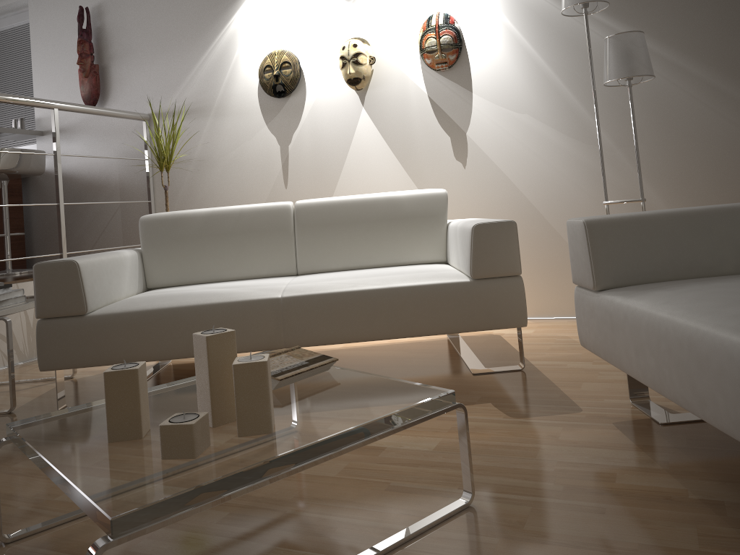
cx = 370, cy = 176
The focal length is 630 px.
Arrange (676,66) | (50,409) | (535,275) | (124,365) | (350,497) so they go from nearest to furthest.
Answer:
(124,365) → (350,497) → (50,409) → (676,66) → (535,275)

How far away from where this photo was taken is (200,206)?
14.3ft

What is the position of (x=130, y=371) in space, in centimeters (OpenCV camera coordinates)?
(-47, 38, 124)

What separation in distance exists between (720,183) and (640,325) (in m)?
1.94

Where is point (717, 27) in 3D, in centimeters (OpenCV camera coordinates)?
(169, -72, 307)

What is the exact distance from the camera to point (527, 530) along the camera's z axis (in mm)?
1246

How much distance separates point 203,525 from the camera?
1.39 metres

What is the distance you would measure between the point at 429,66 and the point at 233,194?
5.17ft

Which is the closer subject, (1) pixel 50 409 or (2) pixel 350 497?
(2) pixel 350 497

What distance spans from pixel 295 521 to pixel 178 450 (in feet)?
1.36

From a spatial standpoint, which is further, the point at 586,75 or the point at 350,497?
the point at 586,75

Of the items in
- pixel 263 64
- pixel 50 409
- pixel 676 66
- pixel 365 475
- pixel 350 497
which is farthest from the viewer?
pixel 263 64

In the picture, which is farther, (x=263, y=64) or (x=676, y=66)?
(x=263, y=64)

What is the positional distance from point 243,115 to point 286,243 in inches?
61.2

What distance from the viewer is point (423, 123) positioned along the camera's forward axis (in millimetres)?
3687

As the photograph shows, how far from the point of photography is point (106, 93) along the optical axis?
4.72 metres

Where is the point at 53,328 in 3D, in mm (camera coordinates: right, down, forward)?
(-1136, 545, 2268)

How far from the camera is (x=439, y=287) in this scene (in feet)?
7.51

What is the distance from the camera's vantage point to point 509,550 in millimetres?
1181

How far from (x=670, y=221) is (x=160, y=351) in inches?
68.5

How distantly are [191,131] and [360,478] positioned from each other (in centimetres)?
325

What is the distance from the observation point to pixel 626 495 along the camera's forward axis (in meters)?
1.35

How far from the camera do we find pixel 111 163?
469 cm
